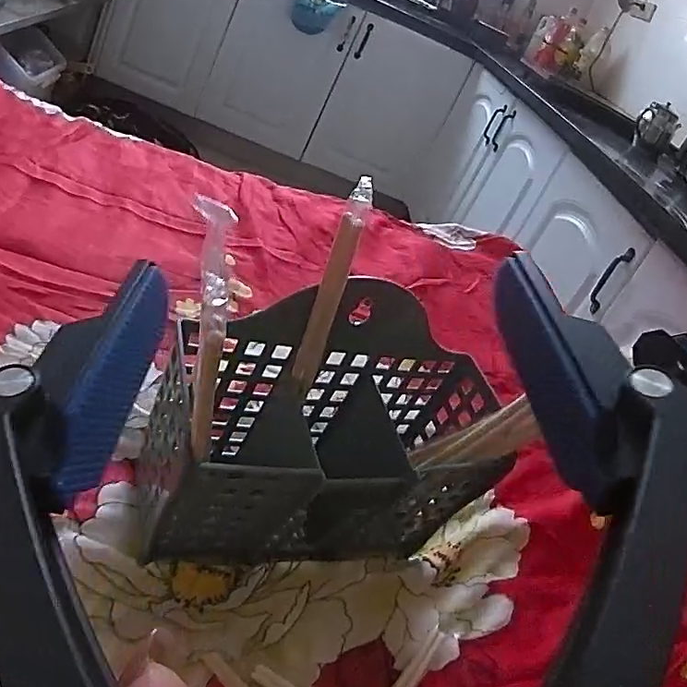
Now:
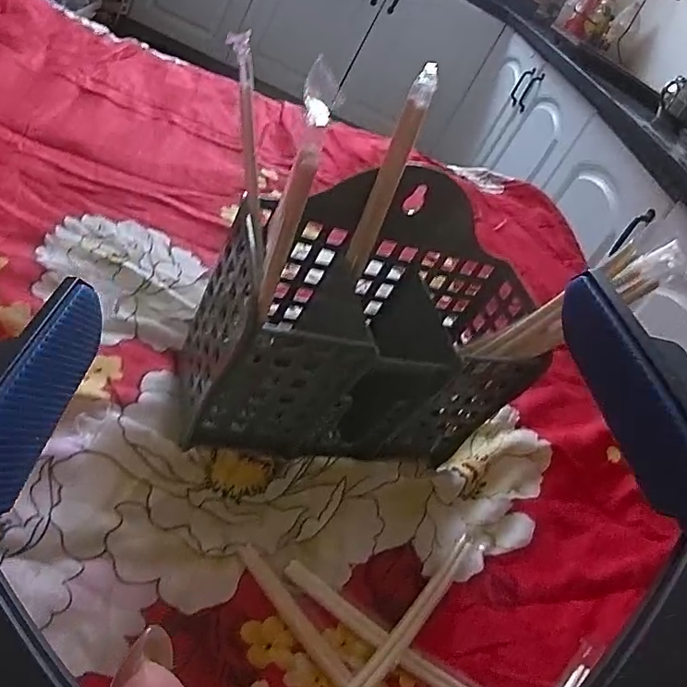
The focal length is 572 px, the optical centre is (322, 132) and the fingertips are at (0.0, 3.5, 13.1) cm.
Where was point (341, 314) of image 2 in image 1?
[287, 435]
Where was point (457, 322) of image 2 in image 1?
[420, 416]
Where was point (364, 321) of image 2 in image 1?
[310, 442]
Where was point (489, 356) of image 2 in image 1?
[447, 464]
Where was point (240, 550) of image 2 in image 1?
[206, 657]
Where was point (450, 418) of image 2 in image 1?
[417, 513]
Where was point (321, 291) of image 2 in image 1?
[269, 407]
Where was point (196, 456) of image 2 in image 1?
[155, 570]
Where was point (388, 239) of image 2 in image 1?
[336, 350]
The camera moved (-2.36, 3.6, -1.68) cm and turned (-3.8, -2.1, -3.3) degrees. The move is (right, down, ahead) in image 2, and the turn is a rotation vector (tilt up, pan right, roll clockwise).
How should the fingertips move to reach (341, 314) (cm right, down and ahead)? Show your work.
Same point in image 1: (287, 435)
Lens distortion: too large to triangulate
Depth ≈ 26.6 cm
Right of the camera ≈ 0.9 cm
Down from the camera ≈ 8.8 cm
From the fingertips = (right, down, depth) - fingertips = (0.9, 8.8, 26.6) - (0.0, 3.5, 13.1) = (0.9, 5.3, 13.5) cm
Between the fingers? no
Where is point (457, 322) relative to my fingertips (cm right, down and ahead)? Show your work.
Same point in image 1: (420, 416)
Lens distortion: too large to triangulate
Depth ≈ 34.4 cm
Right of the camera ≈ 8.6 cm
Down from the camera ≈ 12.2 cm
From the fingertips = (right, down, depth) - fingertips = (8.6, 12.2, 34.4) - (0.0, 3.5, 13.1) = (8.6, 8.7, 21.3) cm
Between the fingers? no
